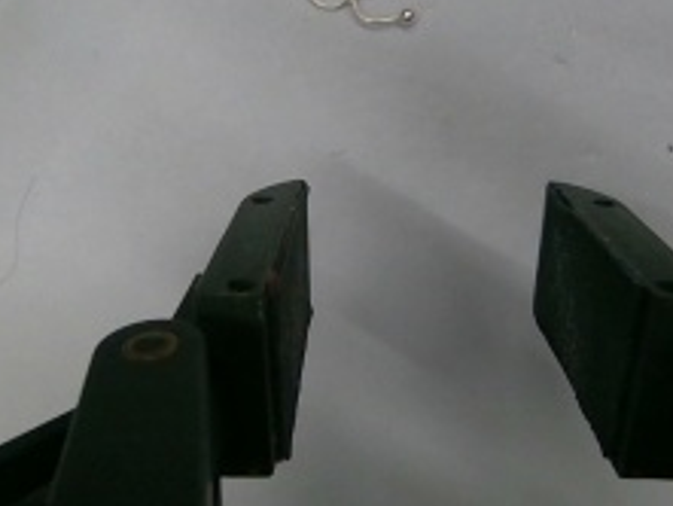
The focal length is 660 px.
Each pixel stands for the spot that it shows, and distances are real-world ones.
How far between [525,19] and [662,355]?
0.261ft

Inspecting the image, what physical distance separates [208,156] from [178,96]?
1.4 centimetres

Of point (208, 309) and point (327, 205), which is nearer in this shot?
point (208, 309)

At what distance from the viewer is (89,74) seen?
13.1cm

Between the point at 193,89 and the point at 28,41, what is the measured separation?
3.5 cm

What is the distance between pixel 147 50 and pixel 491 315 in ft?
0.278

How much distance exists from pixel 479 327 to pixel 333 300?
2.8 centimetres

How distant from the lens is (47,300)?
0.431 ft

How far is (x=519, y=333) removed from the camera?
0.409ft

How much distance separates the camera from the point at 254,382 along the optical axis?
0.234 feet

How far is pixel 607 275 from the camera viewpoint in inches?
3.02

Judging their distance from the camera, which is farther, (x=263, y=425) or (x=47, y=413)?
(x=47, y=413)

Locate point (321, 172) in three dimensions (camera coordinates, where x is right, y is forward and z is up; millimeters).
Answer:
(-3, 128, 16)

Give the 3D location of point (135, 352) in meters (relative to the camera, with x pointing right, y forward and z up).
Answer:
(-0.020, 0.068, -0.010)

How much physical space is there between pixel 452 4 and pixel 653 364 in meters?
0.084

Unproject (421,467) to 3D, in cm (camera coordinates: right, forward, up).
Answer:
(1.6, 12.6, -4.0)

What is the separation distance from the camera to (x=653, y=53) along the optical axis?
0.124m

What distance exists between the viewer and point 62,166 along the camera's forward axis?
13.2 cm

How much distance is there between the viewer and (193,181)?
5.10 inches

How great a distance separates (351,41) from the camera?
128mm

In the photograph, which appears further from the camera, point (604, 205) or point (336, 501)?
point (336, 501)
